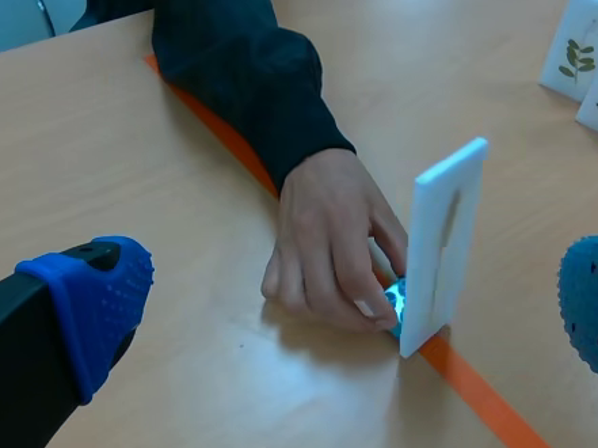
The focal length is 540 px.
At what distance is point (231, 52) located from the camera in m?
0.42

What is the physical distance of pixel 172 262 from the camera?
0.38m

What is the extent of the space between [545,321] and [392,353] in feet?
0.35

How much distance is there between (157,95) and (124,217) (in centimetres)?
15.2

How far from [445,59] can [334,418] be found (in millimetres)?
397

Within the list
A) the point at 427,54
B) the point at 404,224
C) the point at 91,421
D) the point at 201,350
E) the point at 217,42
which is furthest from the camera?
the point at 427,54

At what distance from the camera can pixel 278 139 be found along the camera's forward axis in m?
0.39

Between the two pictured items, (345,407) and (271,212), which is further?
(271,212)

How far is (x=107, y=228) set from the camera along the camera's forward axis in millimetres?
396

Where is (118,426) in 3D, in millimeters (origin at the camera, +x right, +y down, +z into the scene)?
(-102, 115, 301)

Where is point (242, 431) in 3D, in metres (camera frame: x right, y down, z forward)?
(-0.032, 0.117, 0.299)

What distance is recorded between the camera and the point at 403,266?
342 mm

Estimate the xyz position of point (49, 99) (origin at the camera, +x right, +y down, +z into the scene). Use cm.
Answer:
(-23.0, -11.5, 49.9)

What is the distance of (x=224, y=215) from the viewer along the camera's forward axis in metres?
0.41

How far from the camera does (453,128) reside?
0.48 meters

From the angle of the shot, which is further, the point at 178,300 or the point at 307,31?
the point at 307,31

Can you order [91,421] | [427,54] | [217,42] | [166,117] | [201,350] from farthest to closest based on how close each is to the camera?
[427,54]
[166,117]
[217,42]
[201,350]
[91,421]

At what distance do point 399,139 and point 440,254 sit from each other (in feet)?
0.69

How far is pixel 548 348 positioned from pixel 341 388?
0.449 feet

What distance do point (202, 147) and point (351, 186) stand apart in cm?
16.8

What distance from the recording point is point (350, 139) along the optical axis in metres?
0.47

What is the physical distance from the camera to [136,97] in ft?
1.64
